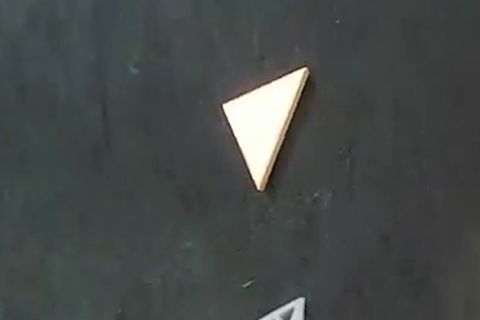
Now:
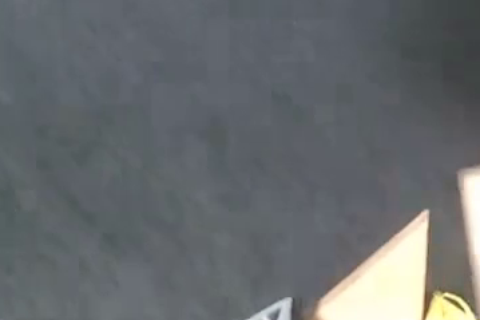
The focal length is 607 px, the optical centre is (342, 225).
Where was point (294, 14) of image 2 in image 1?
[373, 41]
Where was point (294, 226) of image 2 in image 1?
[342, 211]
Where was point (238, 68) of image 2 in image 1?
[322, 75]
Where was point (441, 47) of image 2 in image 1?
out of view
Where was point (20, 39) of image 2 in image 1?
[164, 32]
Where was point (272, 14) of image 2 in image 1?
[356, 39]
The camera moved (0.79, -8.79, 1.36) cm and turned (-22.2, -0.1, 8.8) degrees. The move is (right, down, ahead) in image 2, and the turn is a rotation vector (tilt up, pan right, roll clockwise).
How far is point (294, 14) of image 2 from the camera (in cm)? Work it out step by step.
Match in image 1: (373, 41)
Lens distortion: small
Corrected for the turn = (373, 41) rotated by (22.2, 0.1, -8.8) degrees = (325, -270)
Parallax in y = -270 - 14 = -284 px
Pixels from centre = -270 - 225 = -495 px
Depth = (focal length · move down - pixels from centre · move ahead) / parallax = (607 · (-8.79) - (-495) · 1.36) / (-284) = (-5335.53 - (-673.2)) / (-284) = -4662.33 / (-284) = 16.4 cm
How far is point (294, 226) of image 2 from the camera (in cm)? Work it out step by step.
Match in image 1: (342, 211)
Lens distortion: small
Corrected for the turn = (342, 211) rotated by (22.2, 0.1, -8.8) degrees = (321, -38)
Parallax in y = -38 - 226 = -264 px
Pixels from centre = -38 - 225 = -263 px
Depth = (focal length · move down - pixels from centre · move ahead) / parallax = (607 · (-8.79) - (-263) · 1.36) / (-264) = (-5335.53 - (-357.68)) / (-264) = -4977.85 / (-264) = 18.9 cm
